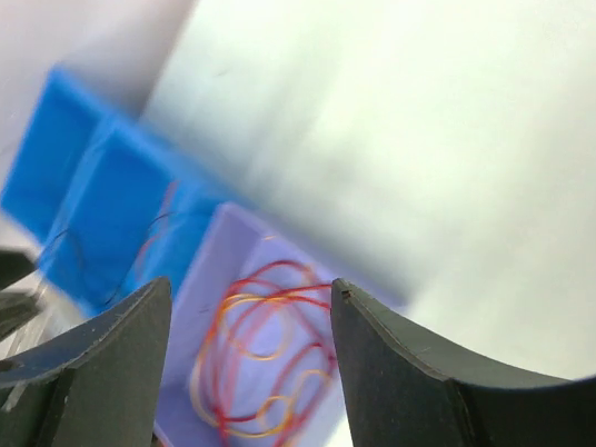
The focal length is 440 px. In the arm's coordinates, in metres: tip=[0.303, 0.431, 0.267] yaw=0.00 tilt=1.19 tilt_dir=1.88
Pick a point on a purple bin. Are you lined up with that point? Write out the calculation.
Purple bin: at (239, 244)
Going straight down, the gripper lands at: (438, 307)
Gap right in the picture ~ -0.174 m
Gap up in the picture ~ 0.066 m
Picture right, in the arm's axes = (cos(yaw), sin(yaw)) = (cos(0.00), sin(0.00)) = (1.000, 0.000)
Picture up, in the arm's axes = (-sin(yaw), cos(yaw)) = (0.000, 1.000)
Move = gap right * picture right + gap up * picture up = -0.174 * (1.000, 0.000) + 0.066 * (0.000, 1.000) = (-0.174, 0.066) m
Goal = tip + move = (0.303, 0.431) + (-0.174, 0.066) = (0.129, 0.497) m
Length of the move = sqrt((-0.174)**2 + 0.066**2) = 0.186 m
Lined up (within 0.02 m)? 0.186 >= 0.02, so no
